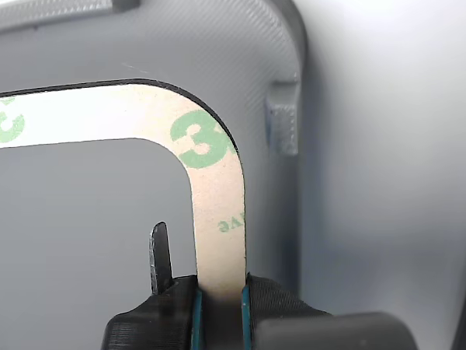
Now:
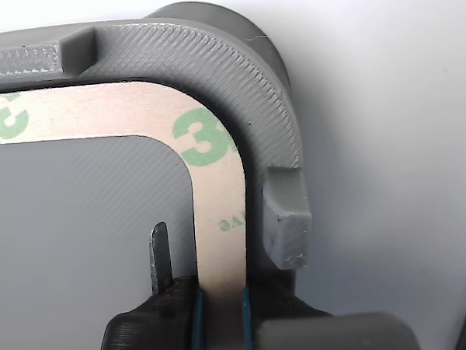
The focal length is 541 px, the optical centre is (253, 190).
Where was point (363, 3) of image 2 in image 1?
out of view
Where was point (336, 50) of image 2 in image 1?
[342, 2]
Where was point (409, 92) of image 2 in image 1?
[407, 36]
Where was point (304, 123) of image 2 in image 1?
[319, 63]
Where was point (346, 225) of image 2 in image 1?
[361, 153]
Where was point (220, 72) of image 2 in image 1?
[233, 8]
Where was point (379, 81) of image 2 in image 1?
[380, 26]
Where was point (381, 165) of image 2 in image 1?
[388, 99]
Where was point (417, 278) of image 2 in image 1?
[429, 205]
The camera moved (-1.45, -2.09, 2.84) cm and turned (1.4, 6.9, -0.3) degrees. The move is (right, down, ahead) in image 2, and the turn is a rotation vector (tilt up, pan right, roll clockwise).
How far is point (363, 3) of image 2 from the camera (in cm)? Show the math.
Same point in image 1: out of view, so can't triangulate
Depth by eye: about 14.6 cm
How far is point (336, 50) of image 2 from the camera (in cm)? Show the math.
Same point in image 1: (342, 2)
Lens distortion: too large to triangulate
Depth by eye: about 15.3 cm
